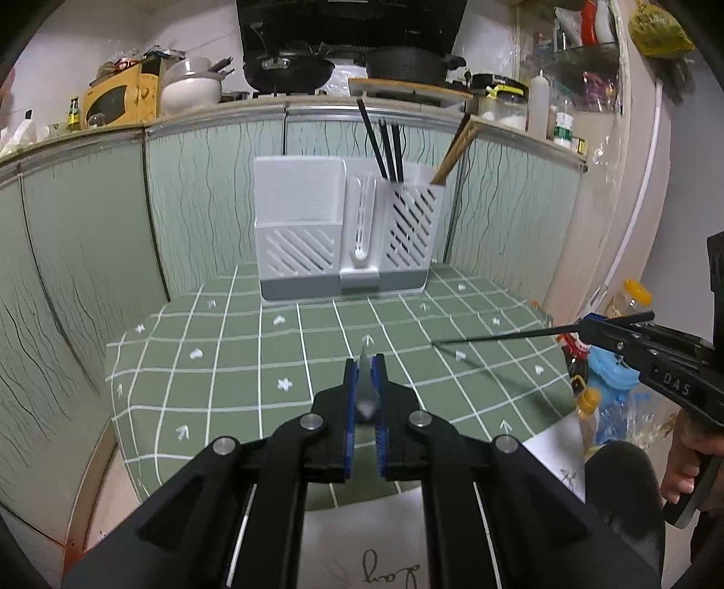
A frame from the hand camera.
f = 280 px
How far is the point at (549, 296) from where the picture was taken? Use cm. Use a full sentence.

The range from the camera to the point at (549, 296) is 83.5 centimeters.

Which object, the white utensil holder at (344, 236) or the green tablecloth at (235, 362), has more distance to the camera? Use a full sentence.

From the camera's viewpoint, the farther of the white utensil holder at (344, 236) and the green tablecloth at (235, 362) is the white utensil holder.

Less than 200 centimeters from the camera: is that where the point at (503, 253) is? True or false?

True

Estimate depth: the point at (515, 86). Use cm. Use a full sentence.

The estimated depth of the point at (515, 86) from the camera is 68.8 centimeters.

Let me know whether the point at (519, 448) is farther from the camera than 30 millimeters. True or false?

True

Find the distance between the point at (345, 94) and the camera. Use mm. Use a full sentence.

The estimated depth of the point at (345, 94) from the camera is 971 millimeters.

